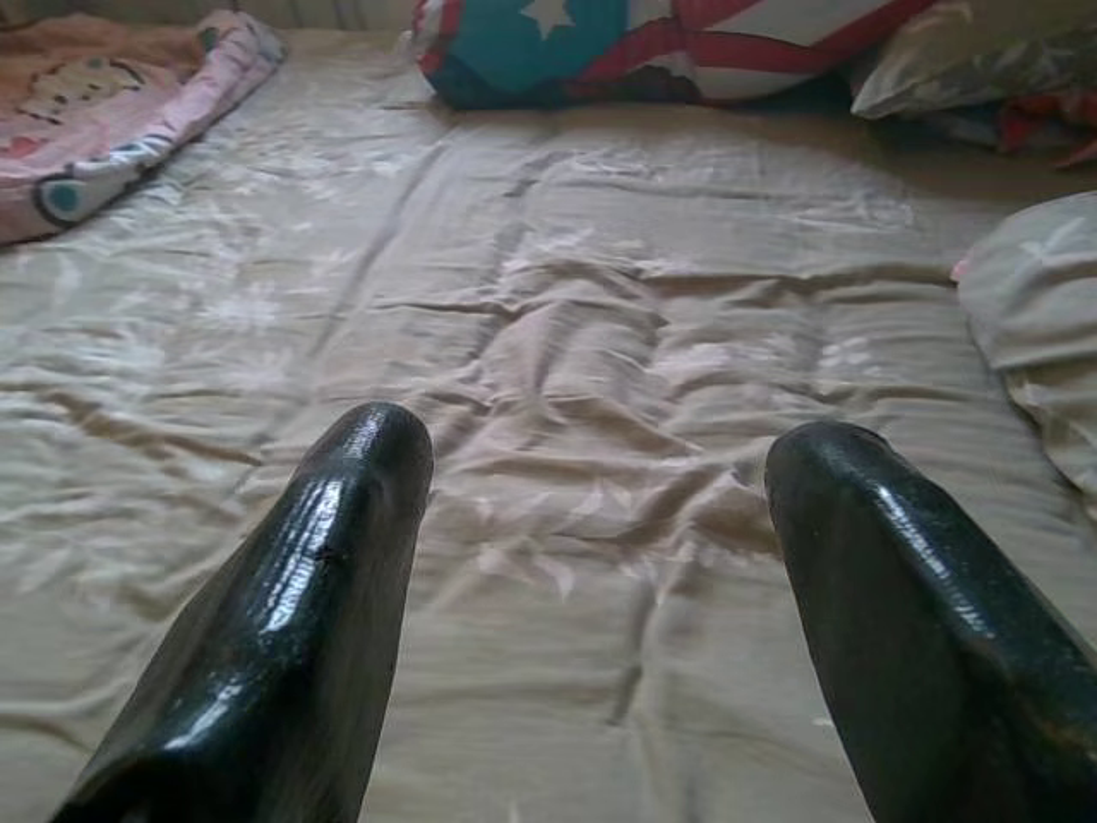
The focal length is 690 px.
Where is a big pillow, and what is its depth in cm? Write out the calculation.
Pixel: (489, 52)
Edge pixels: (420, 54), (856, 54)
Apparent size = 856 − 420 = 436 px
Actual size ≈ 53.8 cm
Distance = focal length × actual size ÷ apparent size = 690 × 53.8 ÷ 436 = 85.1 cm
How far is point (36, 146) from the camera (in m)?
0.800
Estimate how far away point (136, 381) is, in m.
0.515
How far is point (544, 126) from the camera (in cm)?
86.6
